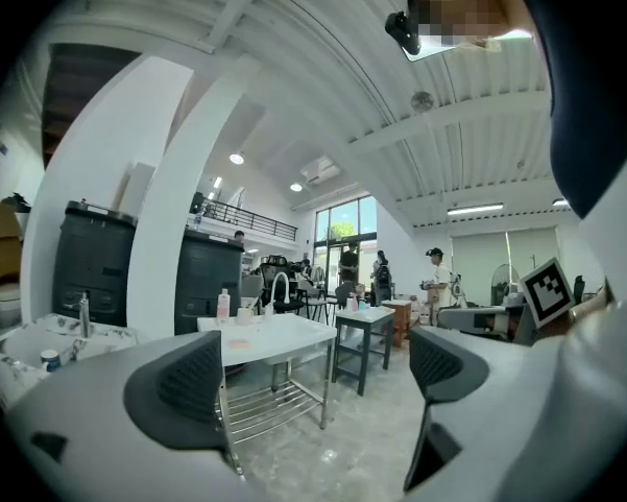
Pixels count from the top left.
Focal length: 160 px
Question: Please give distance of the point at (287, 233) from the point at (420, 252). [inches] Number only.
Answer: 219.2

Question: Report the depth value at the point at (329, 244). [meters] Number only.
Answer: 6.758

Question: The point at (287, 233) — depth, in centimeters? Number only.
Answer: 738.3

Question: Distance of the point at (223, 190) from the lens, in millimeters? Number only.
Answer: 5373

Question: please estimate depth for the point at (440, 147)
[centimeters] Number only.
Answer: 152.8

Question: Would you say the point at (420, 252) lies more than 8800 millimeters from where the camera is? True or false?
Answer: false

